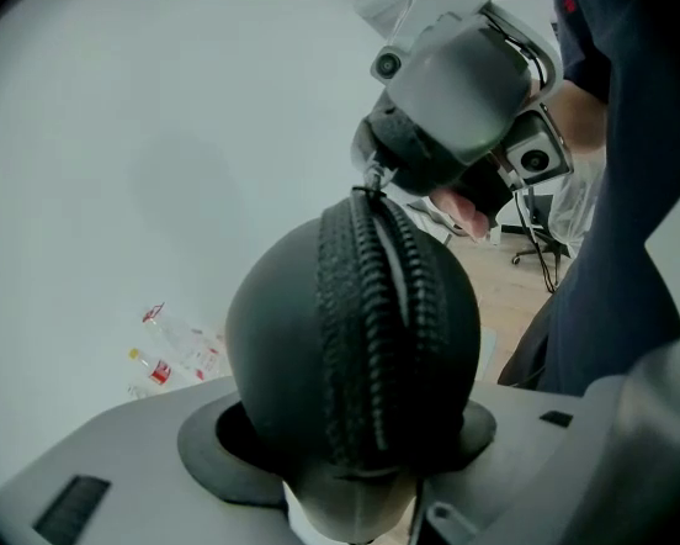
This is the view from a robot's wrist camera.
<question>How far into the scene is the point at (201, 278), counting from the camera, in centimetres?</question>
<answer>45.7 cm</answer>
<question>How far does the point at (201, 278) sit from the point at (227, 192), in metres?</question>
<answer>0.258 m</answer>
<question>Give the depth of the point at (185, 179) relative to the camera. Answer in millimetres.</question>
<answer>388 mm</answer>
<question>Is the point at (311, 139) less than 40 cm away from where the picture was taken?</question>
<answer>No</answer>
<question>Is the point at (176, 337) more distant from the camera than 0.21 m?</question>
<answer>Yes</answer>
